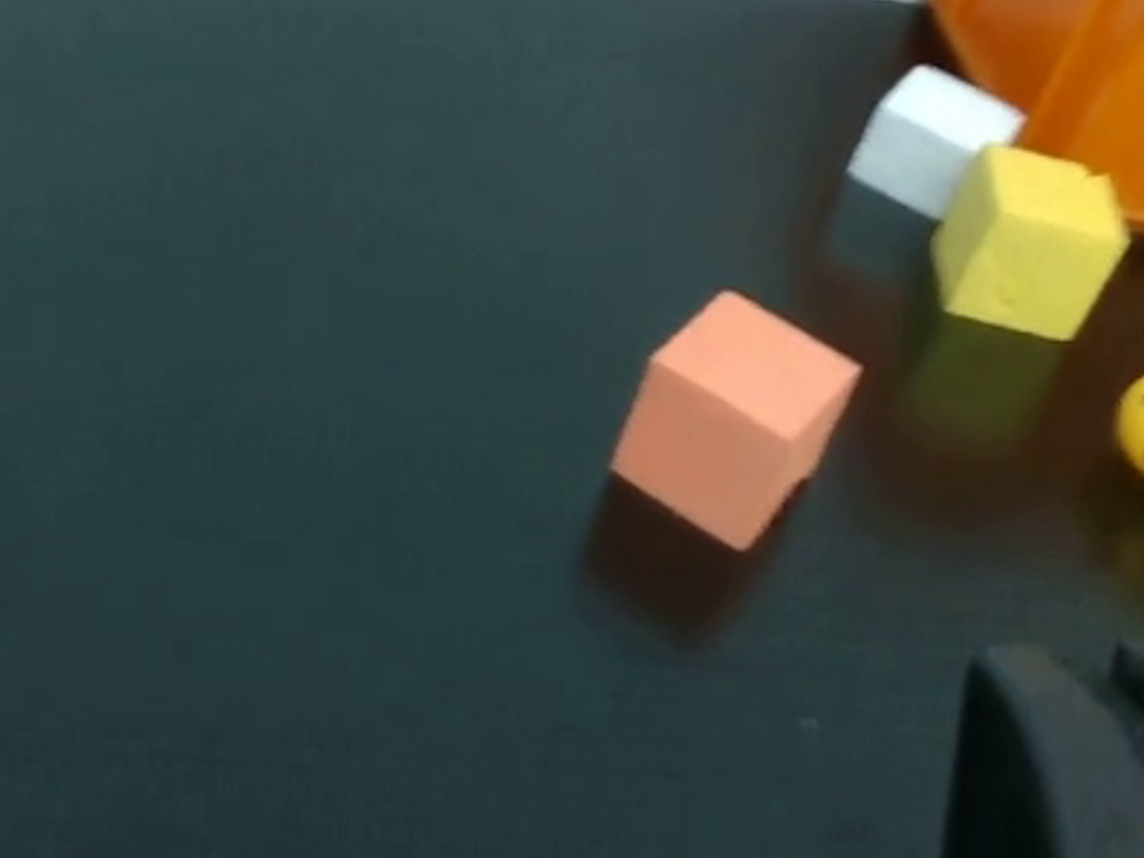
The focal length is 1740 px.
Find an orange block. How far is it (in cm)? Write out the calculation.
Position in the image: (743, 397)
Edges: (674, 509), (787, 325)
Size in pixels = sqrt((787 - 674)^2 + (509 - 325)^2) = 216 px
Physical size ≈ 5.1 cm
Distance = focal length * physical size / size in pixels = 1740 * 5.1 / 216 = 41.1 cm
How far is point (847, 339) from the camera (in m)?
0.486
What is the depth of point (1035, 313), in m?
0.505
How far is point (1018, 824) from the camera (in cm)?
9.8
